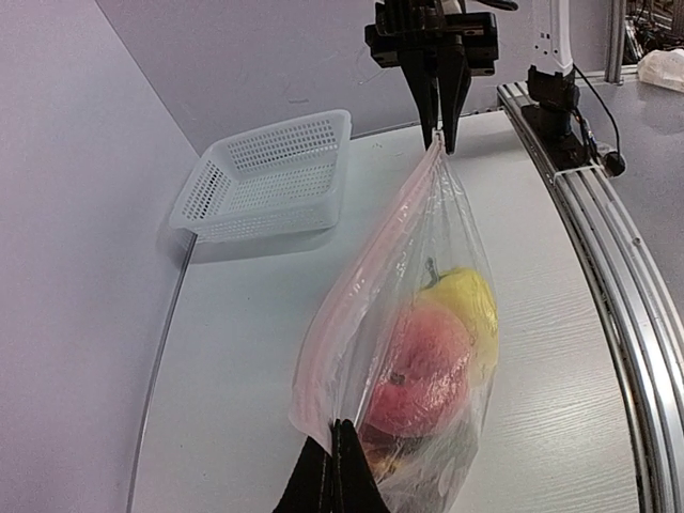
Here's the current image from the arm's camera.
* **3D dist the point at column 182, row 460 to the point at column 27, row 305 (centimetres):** 32.2
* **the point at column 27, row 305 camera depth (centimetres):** 38.4
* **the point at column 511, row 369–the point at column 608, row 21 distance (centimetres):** 76.4
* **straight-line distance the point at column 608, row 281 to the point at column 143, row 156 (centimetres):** 85.9
